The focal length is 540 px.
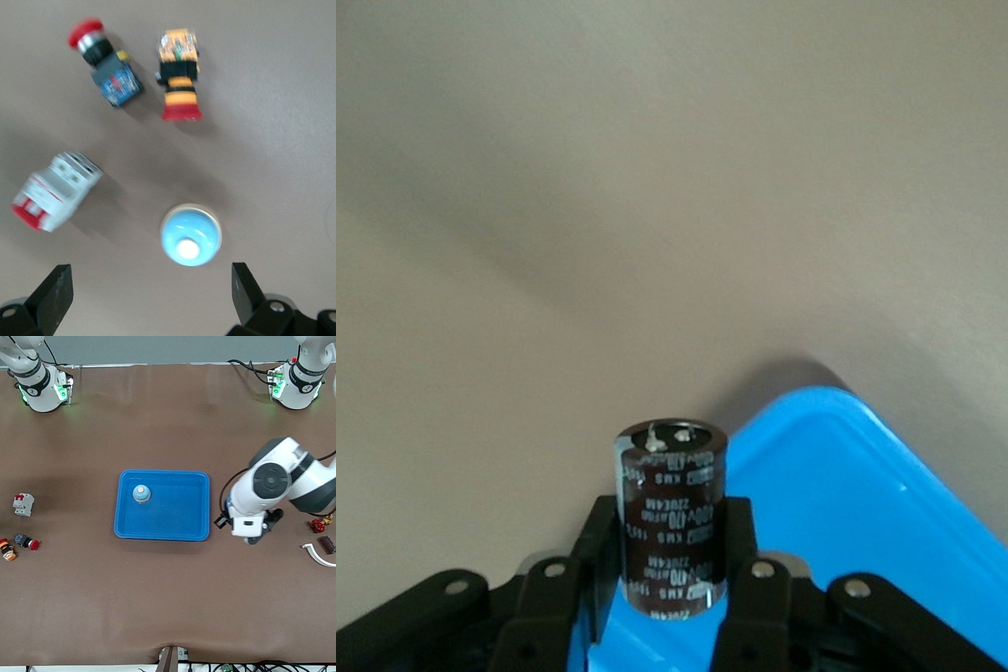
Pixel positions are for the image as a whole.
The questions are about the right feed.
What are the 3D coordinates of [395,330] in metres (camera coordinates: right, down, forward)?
(-0.170, -0.003, 0.344)

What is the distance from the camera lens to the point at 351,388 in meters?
0.359

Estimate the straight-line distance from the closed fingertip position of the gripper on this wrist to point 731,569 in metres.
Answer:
0.044

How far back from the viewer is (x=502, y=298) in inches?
13.00

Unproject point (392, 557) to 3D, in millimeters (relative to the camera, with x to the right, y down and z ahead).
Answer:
(-198, 158, 394)

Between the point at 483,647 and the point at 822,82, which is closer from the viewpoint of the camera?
the point at 483,647

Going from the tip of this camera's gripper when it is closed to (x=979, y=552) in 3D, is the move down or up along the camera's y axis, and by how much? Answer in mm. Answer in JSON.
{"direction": "down", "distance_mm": 64}

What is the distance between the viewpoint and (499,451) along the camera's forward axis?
0.360m

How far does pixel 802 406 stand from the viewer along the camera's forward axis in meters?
0.292

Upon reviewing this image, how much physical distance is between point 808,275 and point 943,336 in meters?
0.087

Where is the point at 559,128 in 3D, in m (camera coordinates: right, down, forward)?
(-0.061, -0.113, 0.299)

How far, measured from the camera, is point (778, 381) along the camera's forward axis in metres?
0.325

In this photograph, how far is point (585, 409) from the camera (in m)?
0.345

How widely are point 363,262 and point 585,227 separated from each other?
0.138 m

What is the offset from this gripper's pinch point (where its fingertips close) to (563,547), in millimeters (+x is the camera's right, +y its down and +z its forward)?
(-74, 82, 212)

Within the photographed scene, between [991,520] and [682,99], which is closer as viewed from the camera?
[682,99]

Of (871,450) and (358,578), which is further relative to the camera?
(358,578)

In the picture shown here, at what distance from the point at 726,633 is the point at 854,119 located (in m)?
0.265

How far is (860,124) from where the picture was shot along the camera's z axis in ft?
0.917

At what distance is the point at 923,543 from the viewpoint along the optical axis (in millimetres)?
341

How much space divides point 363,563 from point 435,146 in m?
0.297

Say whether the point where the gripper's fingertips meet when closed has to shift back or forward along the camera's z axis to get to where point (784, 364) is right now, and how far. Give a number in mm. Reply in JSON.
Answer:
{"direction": "forward", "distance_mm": 157}

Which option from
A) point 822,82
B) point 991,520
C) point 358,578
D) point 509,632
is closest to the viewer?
point 509,632

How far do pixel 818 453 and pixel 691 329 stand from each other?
110mm

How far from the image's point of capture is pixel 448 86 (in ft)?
0.982

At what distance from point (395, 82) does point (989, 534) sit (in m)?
0.417

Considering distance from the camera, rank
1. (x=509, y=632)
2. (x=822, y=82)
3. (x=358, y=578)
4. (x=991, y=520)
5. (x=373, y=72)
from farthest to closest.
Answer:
1. (x=358, y=578)
2. (x=991, y=520)
3. (x=373, y=72)
4. (x=822, y=82)
5. (x=509, y=632)
